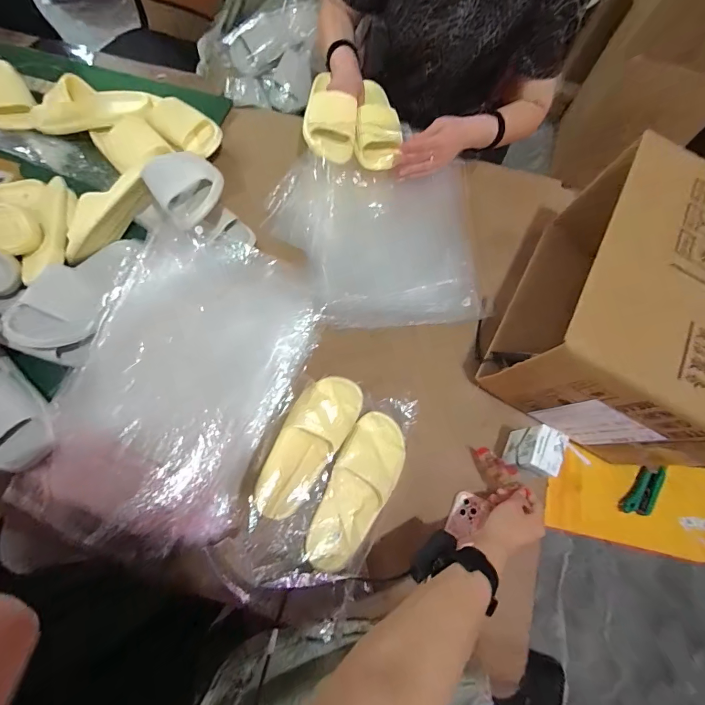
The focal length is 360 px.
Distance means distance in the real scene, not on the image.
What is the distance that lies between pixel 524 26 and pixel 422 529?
894mm

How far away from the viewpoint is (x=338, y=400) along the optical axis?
603 mm

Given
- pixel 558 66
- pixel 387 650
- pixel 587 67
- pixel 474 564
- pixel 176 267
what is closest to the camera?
pixel 387 650

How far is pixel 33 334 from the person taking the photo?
1.788ft

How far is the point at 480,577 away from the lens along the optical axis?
1.278 feet

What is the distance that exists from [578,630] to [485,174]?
1.22 meters

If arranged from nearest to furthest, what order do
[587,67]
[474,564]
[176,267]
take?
[474,564] → [176,267] → [587,67]

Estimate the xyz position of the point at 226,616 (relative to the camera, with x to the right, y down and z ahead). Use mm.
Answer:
(-220, 461, 627)

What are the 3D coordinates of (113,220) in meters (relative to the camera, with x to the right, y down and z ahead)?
(-0.419, -0.231, 0.631)

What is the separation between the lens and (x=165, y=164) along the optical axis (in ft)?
1.99

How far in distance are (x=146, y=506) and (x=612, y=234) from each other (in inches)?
27.89

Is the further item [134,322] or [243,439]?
[134,322]

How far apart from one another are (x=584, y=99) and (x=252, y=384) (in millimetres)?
1877

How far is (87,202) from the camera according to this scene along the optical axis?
607 millimetres

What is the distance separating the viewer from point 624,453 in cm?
55.2

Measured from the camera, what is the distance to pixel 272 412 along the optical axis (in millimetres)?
547

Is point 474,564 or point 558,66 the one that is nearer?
point 474,564

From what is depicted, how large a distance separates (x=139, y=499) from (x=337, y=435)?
292 mm

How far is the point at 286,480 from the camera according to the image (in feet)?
1.82

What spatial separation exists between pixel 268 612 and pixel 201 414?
0.964 ft

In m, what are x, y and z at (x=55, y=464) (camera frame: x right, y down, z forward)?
(-0.437, 0.165, 0.528)

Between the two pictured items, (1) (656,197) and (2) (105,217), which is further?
(2) (105,217)

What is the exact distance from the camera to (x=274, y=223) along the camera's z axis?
720 mm
